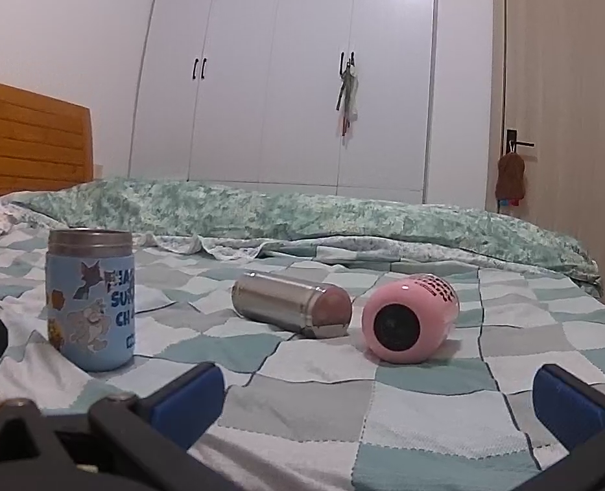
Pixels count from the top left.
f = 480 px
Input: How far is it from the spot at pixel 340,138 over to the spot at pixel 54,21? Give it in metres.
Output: About 1.59 metres.
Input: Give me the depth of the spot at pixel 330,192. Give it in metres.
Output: The depth is 2.40 metres.
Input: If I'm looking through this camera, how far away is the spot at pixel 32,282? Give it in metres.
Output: Maybe 0.72 metres.
